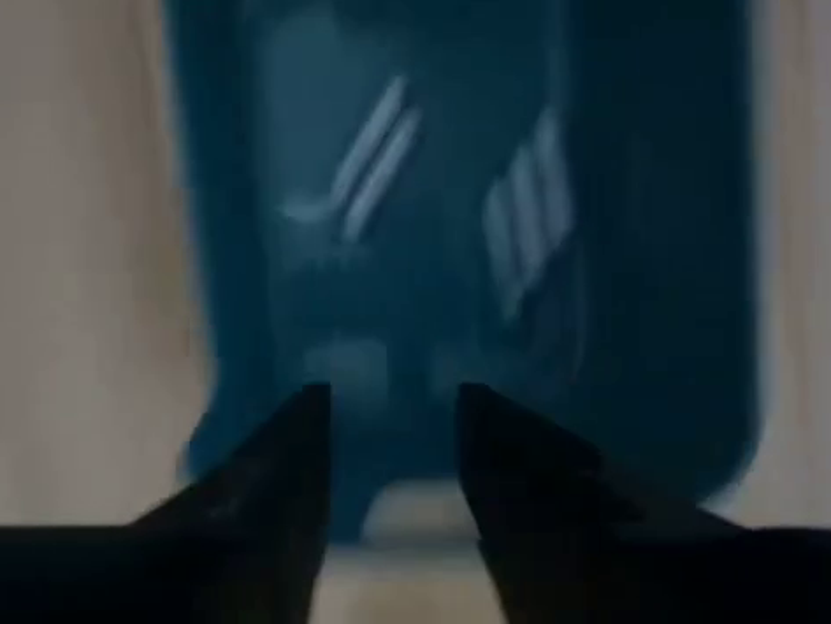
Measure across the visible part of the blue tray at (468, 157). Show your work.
Actual span ~ 14.2 cm
Opposite edges: (203, 269), (753, 253)
Span in pixels = sqrt((753 - 203)**2 + (269 - 253)**2) = 550 px
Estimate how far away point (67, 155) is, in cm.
22.5
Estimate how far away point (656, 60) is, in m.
0.164
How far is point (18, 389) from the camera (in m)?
0.239
